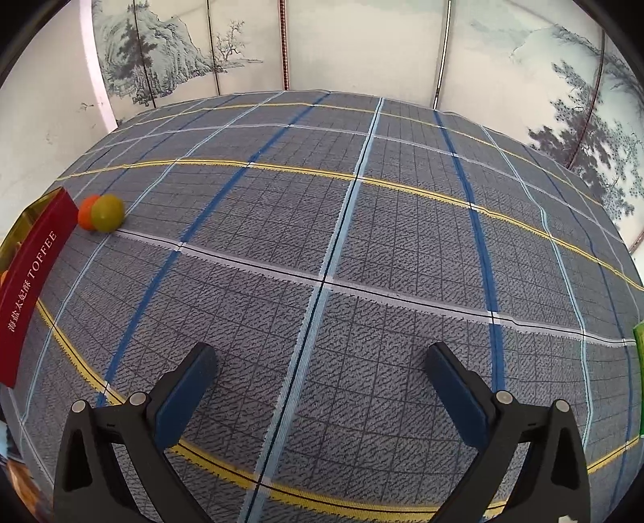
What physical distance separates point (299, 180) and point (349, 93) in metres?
0.354

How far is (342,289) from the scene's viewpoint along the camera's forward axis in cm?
13.5

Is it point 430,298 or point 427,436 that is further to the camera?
point 430,298

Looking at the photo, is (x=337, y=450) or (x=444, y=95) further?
(x=444, y=95)

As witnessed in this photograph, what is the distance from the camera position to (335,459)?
0.084 meters

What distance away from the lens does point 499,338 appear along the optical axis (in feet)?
0.369

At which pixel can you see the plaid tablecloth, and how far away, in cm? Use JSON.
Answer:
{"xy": [363, 242], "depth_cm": 15.6}

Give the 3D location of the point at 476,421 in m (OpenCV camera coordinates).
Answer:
(0.050, 0.048, 0.057)

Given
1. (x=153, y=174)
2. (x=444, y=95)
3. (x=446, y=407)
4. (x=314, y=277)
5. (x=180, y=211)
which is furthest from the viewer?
(x=444, y=95)

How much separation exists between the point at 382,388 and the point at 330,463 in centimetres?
4.3

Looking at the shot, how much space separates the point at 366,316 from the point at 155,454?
111mm

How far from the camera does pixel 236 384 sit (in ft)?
0.343

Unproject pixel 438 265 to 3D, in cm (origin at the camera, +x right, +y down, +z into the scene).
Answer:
(7.5, -0.5, 14.4)

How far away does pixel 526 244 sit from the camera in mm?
158

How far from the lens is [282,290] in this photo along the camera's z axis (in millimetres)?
134

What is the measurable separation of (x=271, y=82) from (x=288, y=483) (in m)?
1.018

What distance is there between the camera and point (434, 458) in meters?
0.080

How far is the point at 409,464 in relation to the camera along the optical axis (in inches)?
3.16
